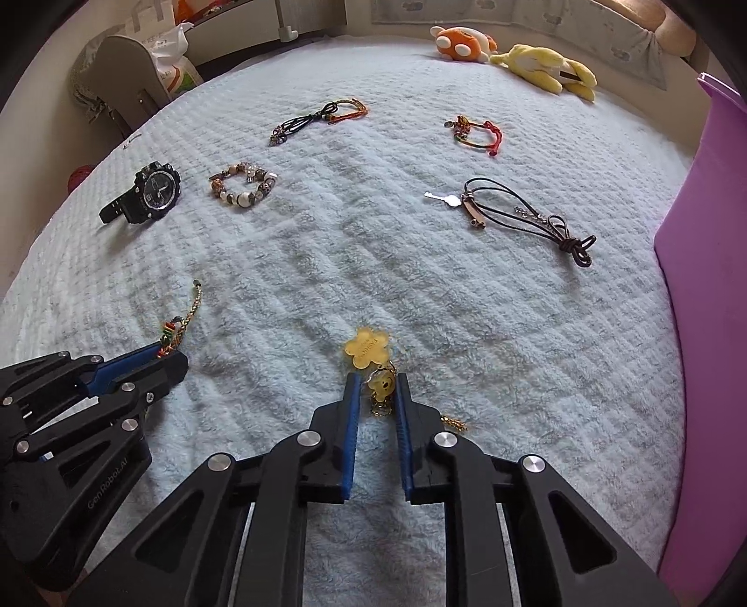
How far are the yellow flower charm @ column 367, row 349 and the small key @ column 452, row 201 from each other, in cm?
11.8 centimetres.
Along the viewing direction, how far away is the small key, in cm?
17.6 centimetres.
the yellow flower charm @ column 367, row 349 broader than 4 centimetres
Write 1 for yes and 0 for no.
0
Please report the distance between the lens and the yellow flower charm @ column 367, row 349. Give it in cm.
12.7 centimetres.
